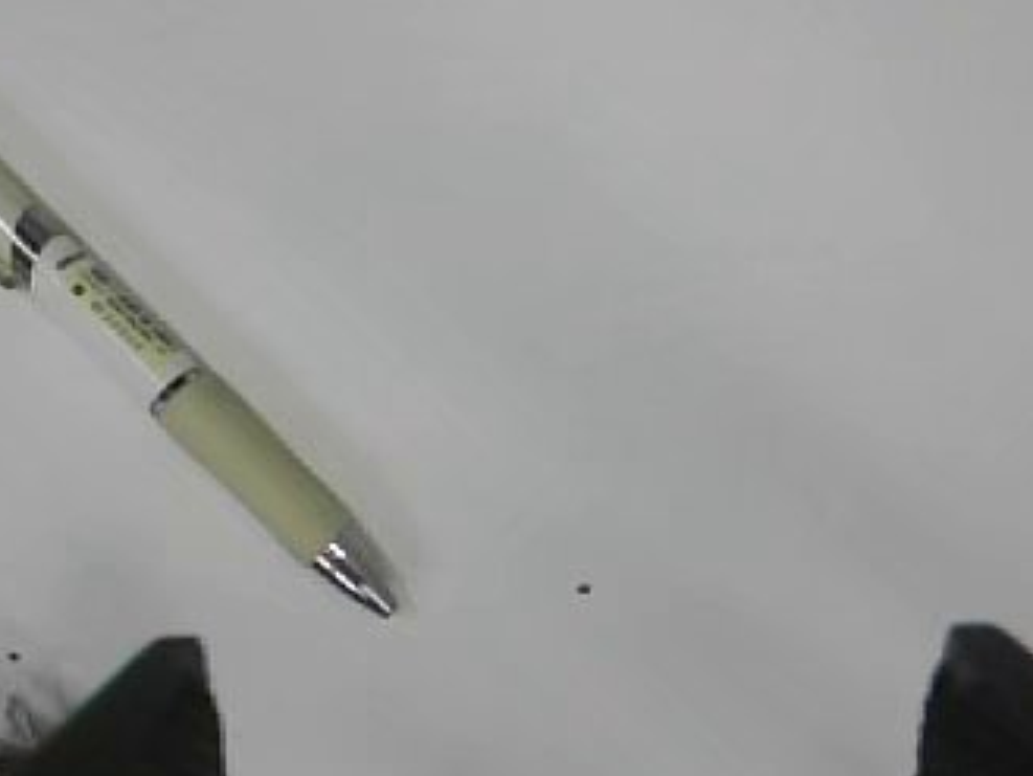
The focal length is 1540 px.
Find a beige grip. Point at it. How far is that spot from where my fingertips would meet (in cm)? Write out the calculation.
Where the fingertips would meet: at (560, 677), depth ≈ 12.1 cm
Beige grip: at (208, 419), depth ≈ 26.6 cm
Forward = object depth - fingertip depth = 26.6 - 12.1 = 14.5 cm
Right of the fingertips ≈ -6.2 cm
Down from the fingertips ≈ -1.4 cm
Distance = sqrt(forward^2 + right^2 + down^2) = sqrt(14.5^2 + (-6.2)^2 + (-1.4)^2) = 15.8 cm
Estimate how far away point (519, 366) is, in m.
0.28
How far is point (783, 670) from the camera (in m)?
0.27
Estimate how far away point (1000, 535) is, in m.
0.27
